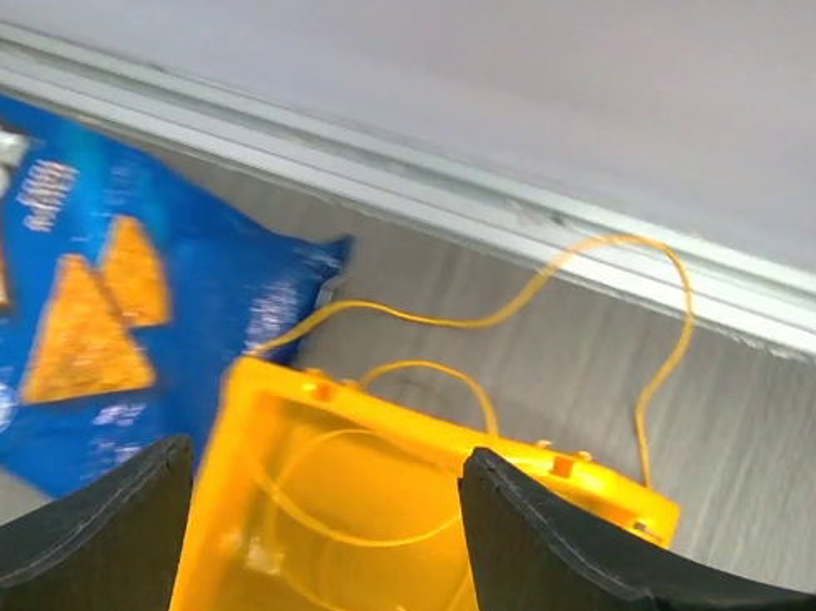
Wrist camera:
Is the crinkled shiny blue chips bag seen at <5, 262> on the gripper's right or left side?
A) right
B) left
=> B
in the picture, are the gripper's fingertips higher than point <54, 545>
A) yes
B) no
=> A
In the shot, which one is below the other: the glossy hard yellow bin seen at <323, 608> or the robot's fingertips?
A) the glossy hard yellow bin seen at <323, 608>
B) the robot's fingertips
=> A
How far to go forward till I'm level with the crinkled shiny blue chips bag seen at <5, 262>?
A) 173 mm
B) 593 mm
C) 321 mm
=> A
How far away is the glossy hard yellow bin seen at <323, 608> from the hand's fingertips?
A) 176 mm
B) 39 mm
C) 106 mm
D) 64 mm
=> A
